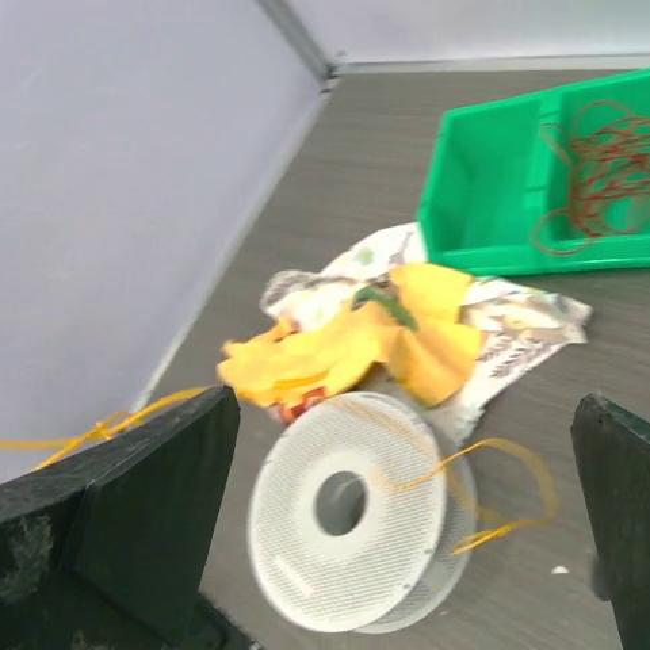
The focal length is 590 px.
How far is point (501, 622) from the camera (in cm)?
46.2
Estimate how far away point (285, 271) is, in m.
0.724
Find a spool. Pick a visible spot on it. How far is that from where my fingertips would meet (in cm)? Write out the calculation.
Where the fingertips would meet: at (402, 403), depth ≈ 14.9 cm
Spool: at (355, 565), depth ≈ 46.9 cm
Ahead = object depth - fingertip depth = 46.9 - 14.9 = 32.0 cm
Right of the fingertips ≈ -4.4 cm
Down from the fingertips ≈ 16.9 cm
Total distance = √(ahead² + right² + down²) = √(32.0² + (-4.4)² + 16.9²) = 36.5 cm
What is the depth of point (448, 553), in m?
0.475
